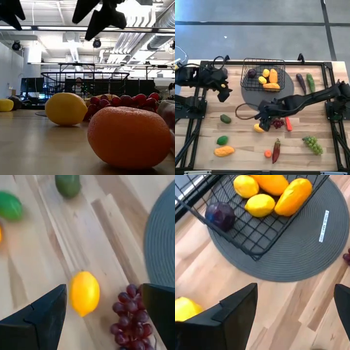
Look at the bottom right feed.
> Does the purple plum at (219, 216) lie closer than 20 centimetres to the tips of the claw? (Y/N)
N.
